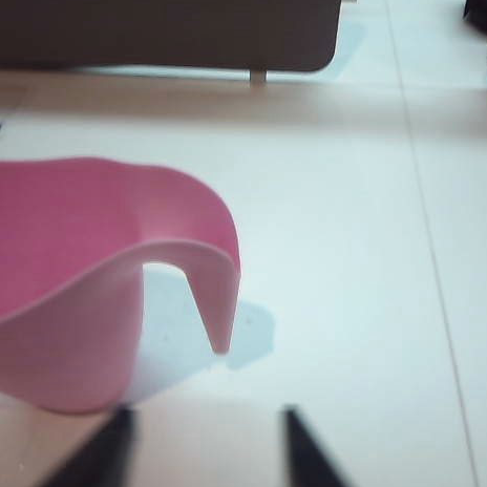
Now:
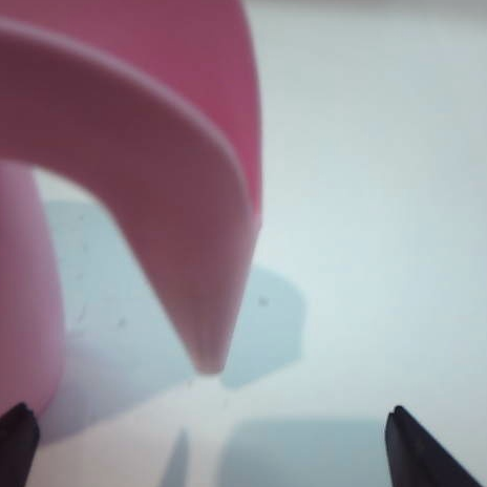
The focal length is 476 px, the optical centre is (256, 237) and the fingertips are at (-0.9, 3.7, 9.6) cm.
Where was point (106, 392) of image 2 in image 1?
[159, 376]
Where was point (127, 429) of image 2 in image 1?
[172, 397]
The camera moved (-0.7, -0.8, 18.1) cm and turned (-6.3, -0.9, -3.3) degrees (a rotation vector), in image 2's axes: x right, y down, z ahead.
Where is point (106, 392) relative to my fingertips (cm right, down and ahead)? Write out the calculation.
Match in image 1: (159, 376)
Lens distortion: small
With the camera's turn undone = (159, 376) rotated by (6.3, 0.9, 3.3) degrees = (163, 315)
Disparity in y = 315 - 392 = -77 px
Pixels from centre = 315 - 237 = 78 px
Depth = (focal length * move down - pixels from centre * move ahead) / disparity = (476 * (-0.8) - 78 * 18.1) / (-77) = (-380.8 - 1411.8) / (-77) = -1792.6 / (-77) = 23.3 cm
Right of the camera = (x - centre x) * depth / focal length = (106 - 256) * 23.3 / 476 = -7.3 cm
Down from the camera = (y - centre y) * depth / focal length = (392 - 237) * 23.3 / 476 = 7.6 cm
From the fingertips = (right, down, depth) - fingertips = (-7.3, 7.6, 23.3) - (-0.9, 3.7, 9.6) = (-6.4, 3.9, 13.7) cm
Is that point where the fingertips would close? no
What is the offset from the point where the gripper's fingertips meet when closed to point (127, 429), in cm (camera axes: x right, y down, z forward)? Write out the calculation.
Match in image 1: (172, 397)
Lens distortion: small
With the camera's turn undone = (172, 397) rotated by (6.3, 0.9, 3.3) degrees = (175, 336)
Disparity in y = 336 - 429 = -93 px
Pixels from centre = 336 - 237 = 99 px
Depth = (focal length * move down - pixels from centre * move ahead) / disparity = (476 * (-0.8) - 99 * 18.1) / (-93) = (-380.8 - 1791.9) / (-93) = -2172.7 / (-93) = 23.4 cm
Right of the camera = (x - centre x) * depth / focal length = (127 - 256) * 23.4 / 476 = -6.3 cm
Down from the camera = (y - centre y) * depth / focal length = (429 - 237) * 23.4 / 476 = 9.4 cm
From the fingertips = (right, down, depth) - fingertips = (-6.3, 9.4, 23.4) - (-0.9, 3.7, 9.6) = (-5.4, 5.7, 13.8) cm
Is that point where the fingertips would close? no
